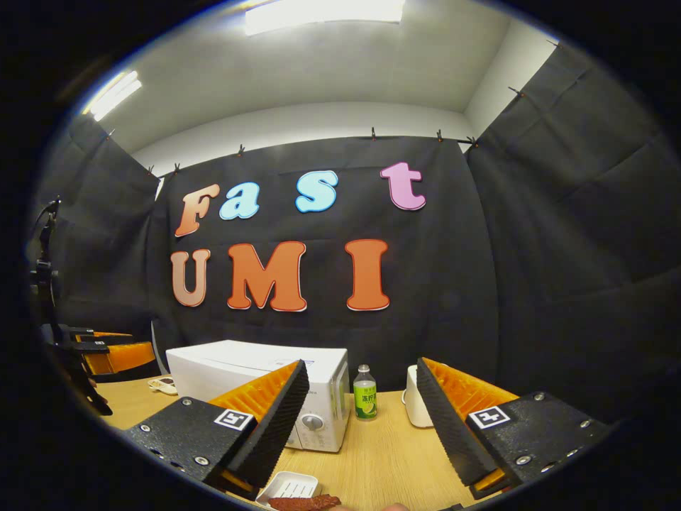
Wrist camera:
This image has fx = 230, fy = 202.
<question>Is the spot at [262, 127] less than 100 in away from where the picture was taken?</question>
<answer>yes</answer>
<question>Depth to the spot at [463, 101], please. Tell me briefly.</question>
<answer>Approximately 60.9 in.</answer>
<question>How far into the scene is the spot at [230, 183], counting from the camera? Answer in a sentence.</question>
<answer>It's about 39.7 in away.</answer>
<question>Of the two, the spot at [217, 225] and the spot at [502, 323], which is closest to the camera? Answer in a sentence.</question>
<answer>It's the spot at [502, 323].</answer>
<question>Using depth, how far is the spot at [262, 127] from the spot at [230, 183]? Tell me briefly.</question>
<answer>Around 43.2 in, point to point.</answer>
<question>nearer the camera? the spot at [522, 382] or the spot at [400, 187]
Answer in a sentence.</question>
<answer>That's the spot at [522, 382].</answer>
